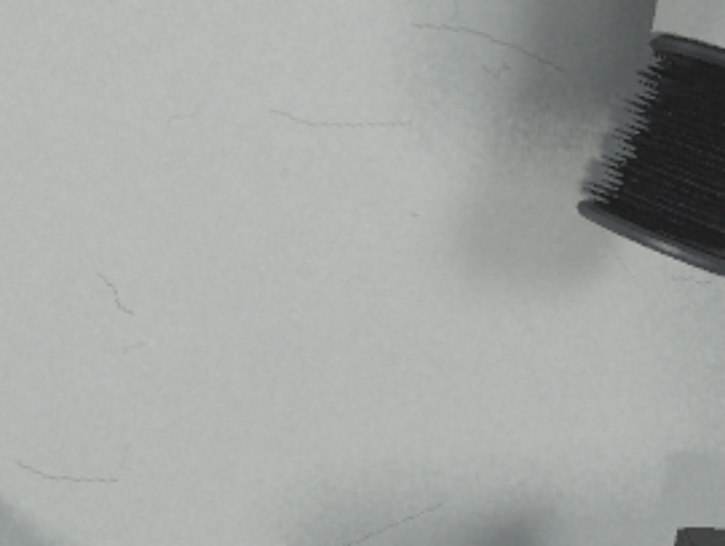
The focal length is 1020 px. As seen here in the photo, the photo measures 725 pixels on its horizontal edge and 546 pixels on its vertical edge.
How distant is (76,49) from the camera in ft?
0.311

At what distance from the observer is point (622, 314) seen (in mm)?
111

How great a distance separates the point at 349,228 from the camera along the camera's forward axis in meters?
0.104

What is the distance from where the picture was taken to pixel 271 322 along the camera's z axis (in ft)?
0.345

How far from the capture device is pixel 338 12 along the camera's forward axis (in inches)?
3.85

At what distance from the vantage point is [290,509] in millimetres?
112

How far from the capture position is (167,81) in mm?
97
